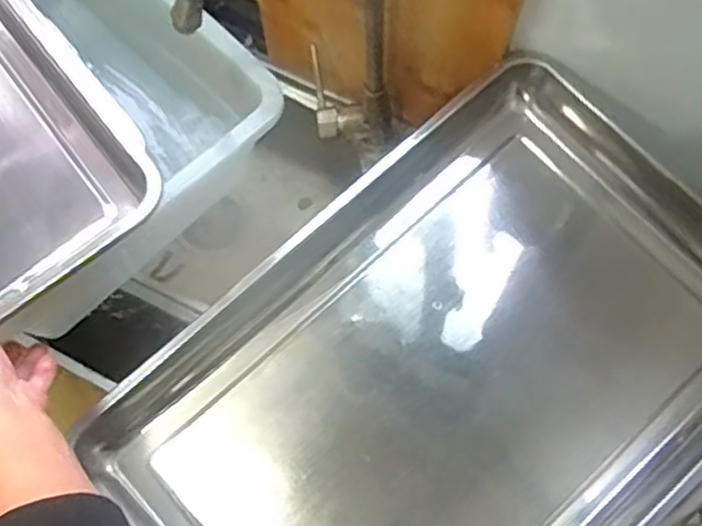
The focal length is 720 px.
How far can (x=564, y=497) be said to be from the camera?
24.99 inches

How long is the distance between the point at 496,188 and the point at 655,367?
0.23 meters

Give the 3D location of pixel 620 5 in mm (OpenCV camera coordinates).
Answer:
(221, -207, 627)

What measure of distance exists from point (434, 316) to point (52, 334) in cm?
42.8

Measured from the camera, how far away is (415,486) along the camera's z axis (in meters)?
0.62

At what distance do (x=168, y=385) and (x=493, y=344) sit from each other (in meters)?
0.31

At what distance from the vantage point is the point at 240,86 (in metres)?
0.77

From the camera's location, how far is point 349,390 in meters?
0.65

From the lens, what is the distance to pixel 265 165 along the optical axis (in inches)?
40.58

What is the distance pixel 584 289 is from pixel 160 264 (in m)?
0.58

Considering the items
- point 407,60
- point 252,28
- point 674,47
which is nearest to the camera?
point 674,47

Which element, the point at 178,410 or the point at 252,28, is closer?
the point at 178,410

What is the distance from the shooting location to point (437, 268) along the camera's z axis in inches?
27.64

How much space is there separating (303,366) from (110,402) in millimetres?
175

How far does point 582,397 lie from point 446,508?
172 millimetres

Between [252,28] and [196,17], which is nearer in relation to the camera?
[196,17]

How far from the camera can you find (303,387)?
2.128 ft

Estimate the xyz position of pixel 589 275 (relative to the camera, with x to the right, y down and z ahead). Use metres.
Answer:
(0.230, 0.015, 0.699)

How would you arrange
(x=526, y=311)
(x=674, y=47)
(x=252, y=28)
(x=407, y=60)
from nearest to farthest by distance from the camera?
(x=674, y=47) < (x=526, y=311) < (x=407, y=60) < (x=252, y=28)

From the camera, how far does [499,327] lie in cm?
69.0

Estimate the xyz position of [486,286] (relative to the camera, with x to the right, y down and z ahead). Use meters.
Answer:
(0.131, 0.025, 0.699)

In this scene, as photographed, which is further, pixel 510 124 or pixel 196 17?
pixel 510 124

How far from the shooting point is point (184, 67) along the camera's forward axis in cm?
82.9
